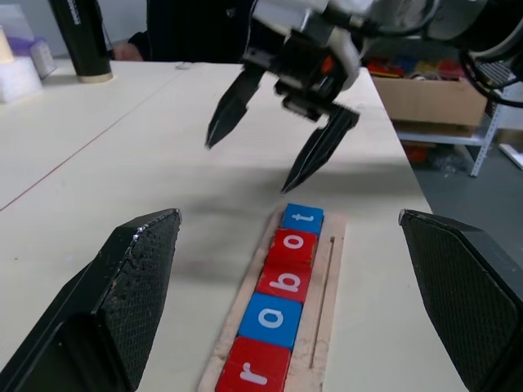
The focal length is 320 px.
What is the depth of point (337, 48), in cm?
22.6
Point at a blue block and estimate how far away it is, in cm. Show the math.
Position in the image: (271, 318)
Endpoints: (245, 312), (297, 326)
Apparent size = √((297 − 245)² + (326 − 312)²) = 54 px
Real size ≈ 3.2 cm
Depth = focal length × real size ÷ apparent size = 320 × 3.2 ÷ 54 = 19.0 cm
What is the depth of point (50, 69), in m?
0.672
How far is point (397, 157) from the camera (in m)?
0.386
